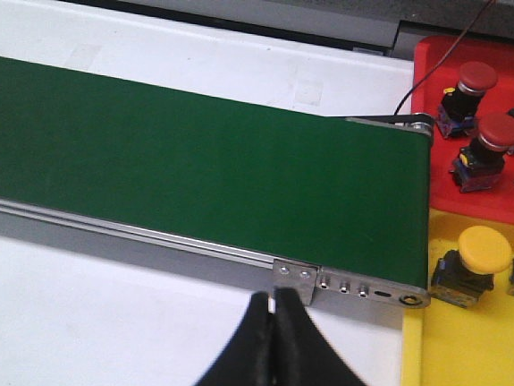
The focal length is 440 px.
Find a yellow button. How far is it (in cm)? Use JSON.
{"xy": [484, 250], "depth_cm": 31.7}
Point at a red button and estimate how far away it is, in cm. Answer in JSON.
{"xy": [479, 76], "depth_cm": 42.2}
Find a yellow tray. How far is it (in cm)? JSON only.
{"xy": [481, 364], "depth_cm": 34.7}
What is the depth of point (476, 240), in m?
0.322
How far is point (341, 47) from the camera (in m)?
0.568
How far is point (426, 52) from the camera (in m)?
0.514
